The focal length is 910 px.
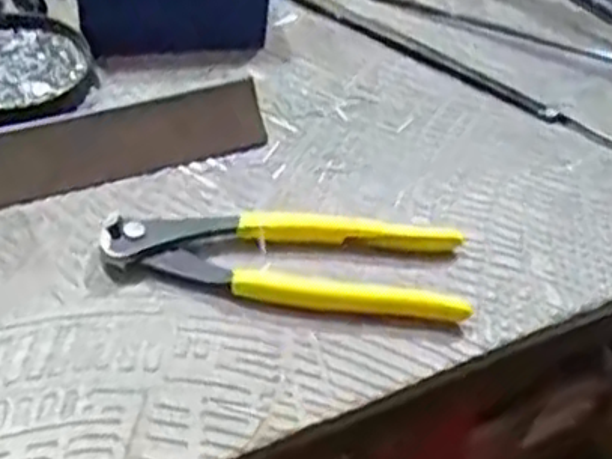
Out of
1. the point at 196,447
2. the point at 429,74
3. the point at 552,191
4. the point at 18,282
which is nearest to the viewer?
the point at 196,447

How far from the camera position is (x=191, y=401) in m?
0.366

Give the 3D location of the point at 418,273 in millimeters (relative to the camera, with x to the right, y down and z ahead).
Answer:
(53, 21, 428)

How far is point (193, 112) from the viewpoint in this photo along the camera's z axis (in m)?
0.490

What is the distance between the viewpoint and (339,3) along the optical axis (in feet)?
1.952

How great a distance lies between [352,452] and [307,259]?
682 mm

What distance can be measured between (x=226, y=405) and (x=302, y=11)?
0.998 feet

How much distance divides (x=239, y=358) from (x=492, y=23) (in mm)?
327

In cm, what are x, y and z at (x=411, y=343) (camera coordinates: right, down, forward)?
(4.7, 5.1, 40.2)

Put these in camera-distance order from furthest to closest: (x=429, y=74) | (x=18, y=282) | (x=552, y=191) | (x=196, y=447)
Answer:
(x=429, y=74)
(x=552, y=191)
(x=18, y=282)
(x=196, y=447)

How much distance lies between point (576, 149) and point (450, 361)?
17.5 centimetres

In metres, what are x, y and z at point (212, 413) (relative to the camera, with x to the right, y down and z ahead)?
(-0.038, 0.074, 0.364)

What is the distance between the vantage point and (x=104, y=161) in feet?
1.596

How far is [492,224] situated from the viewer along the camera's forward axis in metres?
0.465

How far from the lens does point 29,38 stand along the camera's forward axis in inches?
20.47

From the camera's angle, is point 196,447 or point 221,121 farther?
point 221,121

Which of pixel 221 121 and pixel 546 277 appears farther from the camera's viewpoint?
pixel 221 121

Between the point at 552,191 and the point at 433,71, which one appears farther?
the point at 433,71

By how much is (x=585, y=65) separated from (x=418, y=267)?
22.5 centimetres

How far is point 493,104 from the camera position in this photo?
0.535m

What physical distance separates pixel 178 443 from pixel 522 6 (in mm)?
407

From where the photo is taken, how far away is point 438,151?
49.9cm

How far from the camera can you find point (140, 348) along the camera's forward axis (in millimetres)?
384
